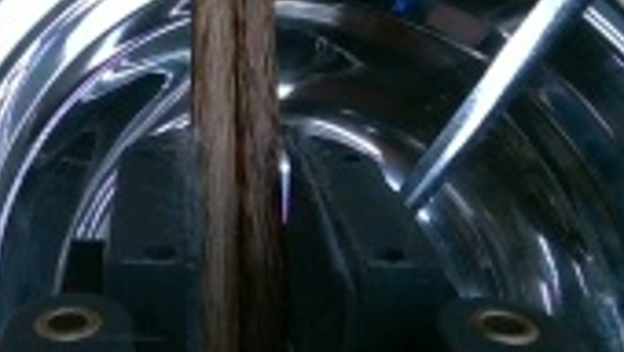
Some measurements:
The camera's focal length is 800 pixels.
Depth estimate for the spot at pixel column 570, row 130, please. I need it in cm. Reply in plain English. 15.0 centimeters, roughly.
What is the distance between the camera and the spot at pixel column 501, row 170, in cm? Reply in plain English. Roughly 15.7 centimeters.
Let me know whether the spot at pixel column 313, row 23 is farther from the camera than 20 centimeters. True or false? false
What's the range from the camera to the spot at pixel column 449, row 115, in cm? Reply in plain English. It's about 15.5 centimeters away.
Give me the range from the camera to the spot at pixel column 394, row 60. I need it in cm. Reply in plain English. Around 15.2 centimeters.
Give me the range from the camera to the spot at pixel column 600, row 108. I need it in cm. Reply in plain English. The spot at pixel column 600, row 108 sits about 14.7 centimeters away.
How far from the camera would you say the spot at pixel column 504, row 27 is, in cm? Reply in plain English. Somewhere near 14.5 centimeters.
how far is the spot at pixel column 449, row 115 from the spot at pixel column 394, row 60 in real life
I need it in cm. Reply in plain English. I get 1.5 centimeters.
